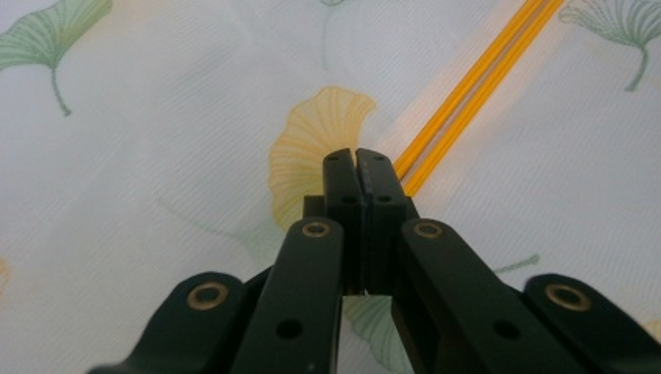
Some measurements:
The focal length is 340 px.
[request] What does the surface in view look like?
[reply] It is a pale, cloth-like covering printed with green and yellow leaves.
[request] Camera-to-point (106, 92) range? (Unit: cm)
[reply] About 11.9 centimeters.
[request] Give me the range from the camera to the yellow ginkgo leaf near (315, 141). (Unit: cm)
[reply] About 11.8 centimeters.
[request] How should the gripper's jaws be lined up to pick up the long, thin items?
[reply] Close them across the narrow width
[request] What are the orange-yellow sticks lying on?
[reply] A white leaf-patterned cloth
